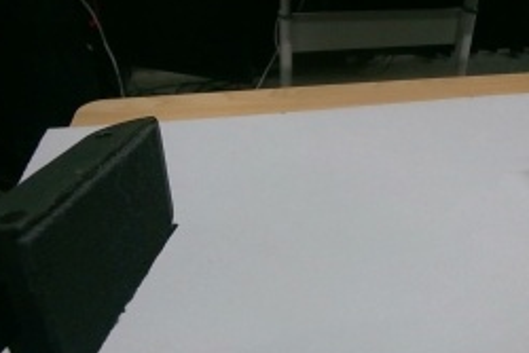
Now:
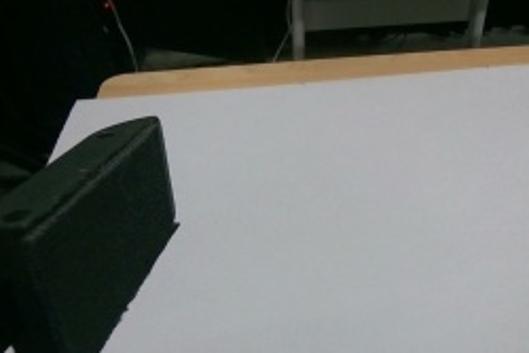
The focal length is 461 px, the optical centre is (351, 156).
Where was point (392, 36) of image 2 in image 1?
[380, 58]
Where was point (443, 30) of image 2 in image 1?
[430, 52]
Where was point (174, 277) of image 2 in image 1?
[138, 326]
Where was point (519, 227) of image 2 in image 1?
[502, 268]
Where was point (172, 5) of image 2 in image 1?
[159, 24]
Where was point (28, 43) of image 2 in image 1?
[9, 62]
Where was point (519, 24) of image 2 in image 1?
[505, 47]
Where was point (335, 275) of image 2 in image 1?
[309, 323]
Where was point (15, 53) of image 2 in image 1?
out of view
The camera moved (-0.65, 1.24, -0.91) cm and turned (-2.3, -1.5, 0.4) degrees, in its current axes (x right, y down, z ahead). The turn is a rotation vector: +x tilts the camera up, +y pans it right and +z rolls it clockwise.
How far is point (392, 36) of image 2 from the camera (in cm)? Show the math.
Match in image 1: (380, 58)
Lens distortion: small
Corrected for the turn = (380, 58) rotated by (2.3, 1.5, -0.4) degrees = (392, 38)
Parallax in y = 38 - 36 = 2 px, too small to triangulate
Estimated depth ~ 244.3 cm
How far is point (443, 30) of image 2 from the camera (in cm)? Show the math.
Match in image 1: (430, 52)
Lens distortion: small
Corrected for the turn = (430, 52) rotated by (2.3, 1.5, -0.4) degrees = (443, 31)
Parallax in y = 31 - 30 = 1 px, too small to triangulate
Estimated depth ~ 255.8 cm
